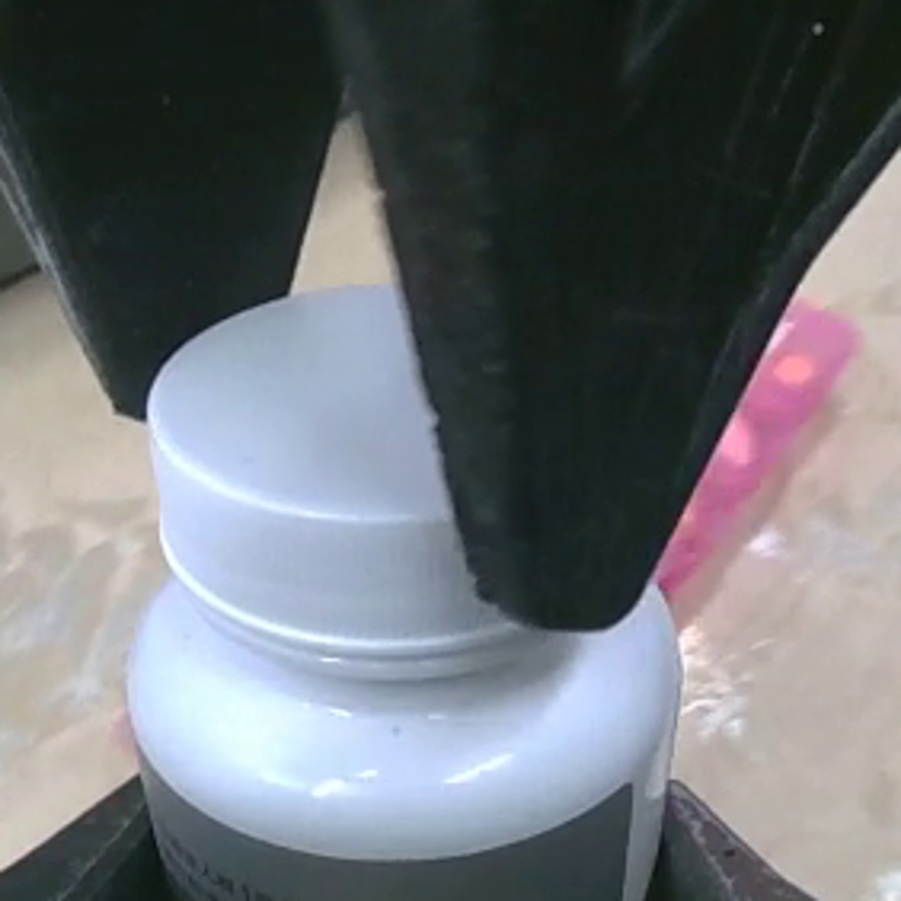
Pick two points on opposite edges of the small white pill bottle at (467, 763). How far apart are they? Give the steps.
Physical size ≈ 4.5 cm
Opposite edges: (135, 735), (667, 780)
Size in the image = √((667 - 135)² + (780 - 735)²) = 534 px
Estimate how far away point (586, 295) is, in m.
0.064
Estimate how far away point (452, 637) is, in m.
0.087
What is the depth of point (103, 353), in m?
0.097
